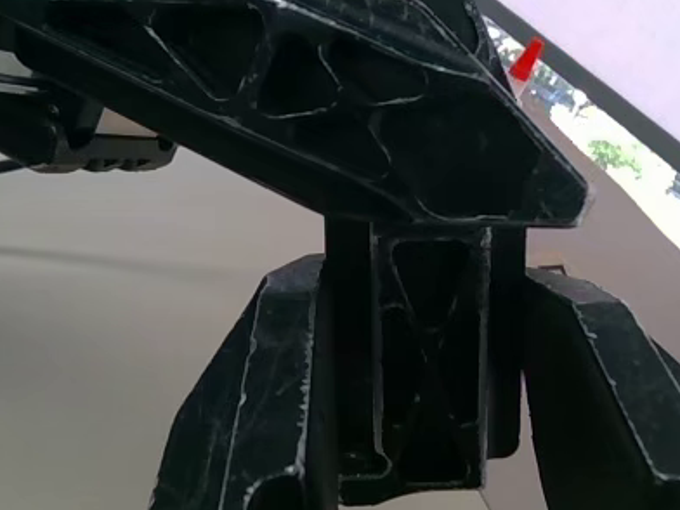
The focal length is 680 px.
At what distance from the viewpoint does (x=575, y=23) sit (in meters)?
0.83

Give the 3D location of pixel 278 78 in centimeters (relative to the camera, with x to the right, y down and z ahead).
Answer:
(-0.7, -2.0, 7.7)

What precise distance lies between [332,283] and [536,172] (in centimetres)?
2.9

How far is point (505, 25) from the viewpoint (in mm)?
904

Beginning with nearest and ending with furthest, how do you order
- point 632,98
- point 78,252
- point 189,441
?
point 189,441, point 78,252, point 632,98

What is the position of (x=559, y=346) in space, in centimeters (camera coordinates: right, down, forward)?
(2.5, 1.0, 7.8)

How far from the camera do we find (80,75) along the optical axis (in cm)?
8.3

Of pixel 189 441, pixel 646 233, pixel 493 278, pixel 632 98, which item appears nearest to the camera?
pixel 189 441

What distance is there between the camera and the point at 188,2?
3.02 inches

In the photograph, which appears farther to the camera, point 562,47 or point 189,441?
point 562,47

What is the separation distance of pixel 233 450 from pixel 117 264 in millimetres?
303

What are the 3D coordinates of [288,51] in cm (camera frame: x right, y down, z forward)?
(-0.6, -2.3, 7.6)

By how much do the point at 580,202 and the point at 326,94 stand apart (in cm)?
3.1

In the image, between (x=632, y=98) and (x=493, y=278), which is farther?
(x=632, y=98)

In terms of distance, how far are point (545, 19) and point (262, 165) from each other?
880mm

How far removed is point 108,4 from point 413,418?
0.210 feet

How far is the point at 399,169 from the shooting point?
0.07m

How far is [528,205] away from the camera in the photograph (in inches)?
2.91

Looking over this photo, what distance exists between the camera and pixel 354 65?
73mm

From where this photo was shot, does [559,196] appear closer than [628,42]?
Yes

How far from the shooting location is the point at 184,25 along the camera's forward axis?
78mm

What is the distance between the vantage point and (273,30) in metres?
0.07
